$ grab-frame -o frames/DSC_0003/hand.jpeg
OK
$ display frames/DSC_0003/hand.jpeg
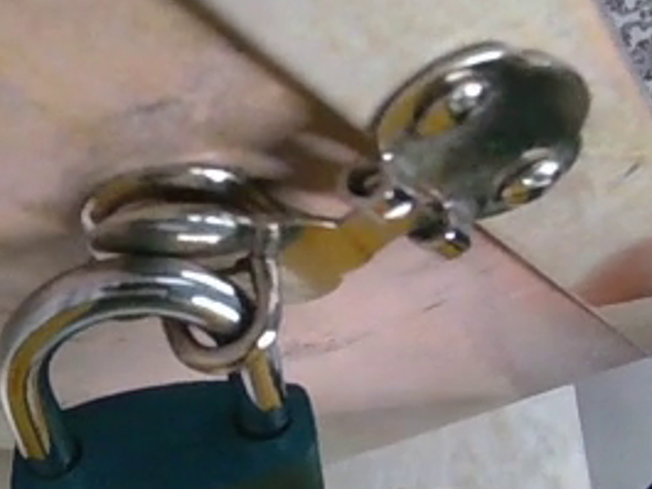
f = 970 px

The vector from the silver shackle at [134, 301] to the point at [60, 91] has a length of 0.019 m.
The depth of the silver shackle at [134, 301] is 0.073 m.
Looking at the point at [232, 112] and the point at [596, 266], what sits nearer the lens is the point at [232, 112].
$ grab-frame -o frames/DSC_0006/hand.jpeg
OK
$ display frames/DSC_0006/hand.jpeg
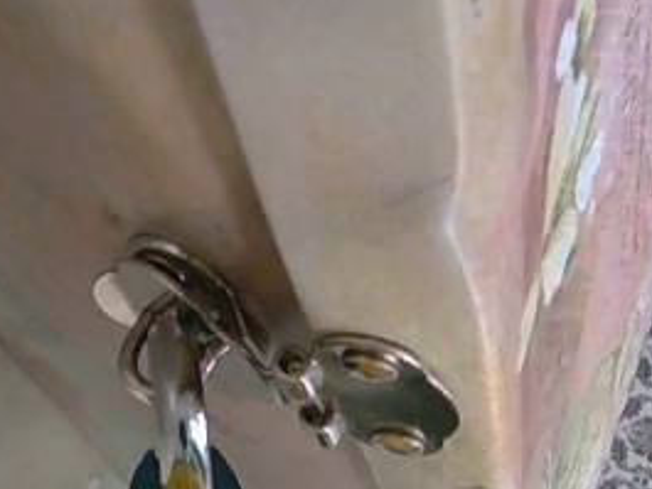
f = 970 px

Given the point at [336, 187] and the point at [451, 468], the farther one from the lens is the point at [451, 468].
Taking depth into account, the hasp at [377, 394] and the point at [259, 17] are 0.041 m apart.
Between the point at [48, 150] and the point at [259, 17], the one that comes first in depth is the point at [259, 17].
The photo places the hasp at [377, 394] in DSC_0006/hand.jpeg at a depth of 0.089 m.
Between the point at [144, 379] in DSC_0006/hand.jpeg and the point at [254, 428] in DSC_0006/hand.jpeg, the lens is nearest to the point at [144, 379] in DSC_0006/hand.jpeg.
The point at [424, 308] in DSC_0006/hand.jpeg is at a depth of 0.079 m.
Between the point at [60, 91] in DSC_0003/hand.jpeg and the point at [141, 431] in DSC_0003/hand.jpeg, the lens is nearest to the point at [60, 91] in DSC_0003/hand.jpeg.
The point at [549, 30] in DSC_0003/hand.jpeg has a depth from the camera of 0.064 m.
